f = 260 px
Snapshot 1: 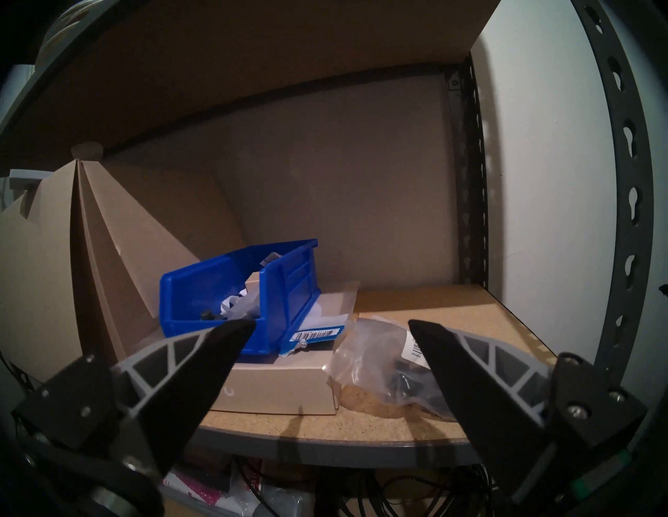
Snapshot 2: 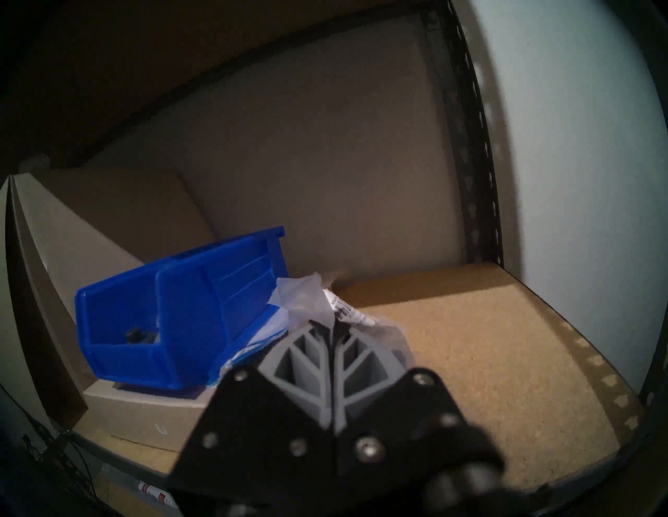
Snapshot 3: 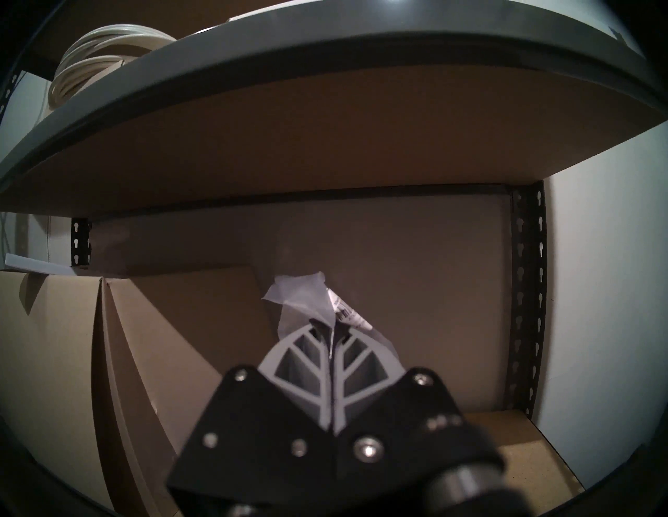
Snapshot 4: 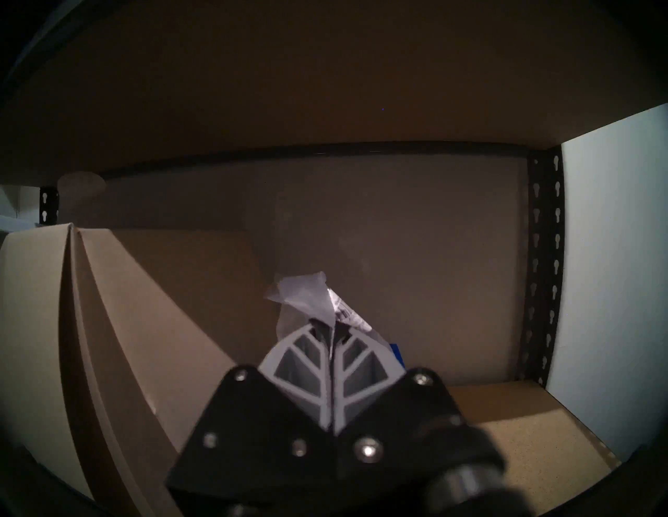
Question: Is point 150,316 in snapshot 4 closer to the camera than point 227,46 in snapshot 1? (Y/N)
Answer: Y

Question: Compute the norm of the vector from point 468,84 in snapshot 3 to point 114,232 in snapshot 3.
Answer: 674 mm

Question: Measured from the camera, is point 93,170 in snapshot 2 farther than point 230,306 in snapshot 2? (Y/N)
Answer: Y

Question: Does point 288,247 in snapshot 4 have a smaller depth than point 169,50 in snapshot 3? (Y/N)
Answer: N

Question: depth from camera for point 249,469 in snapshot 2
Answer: 47 mm

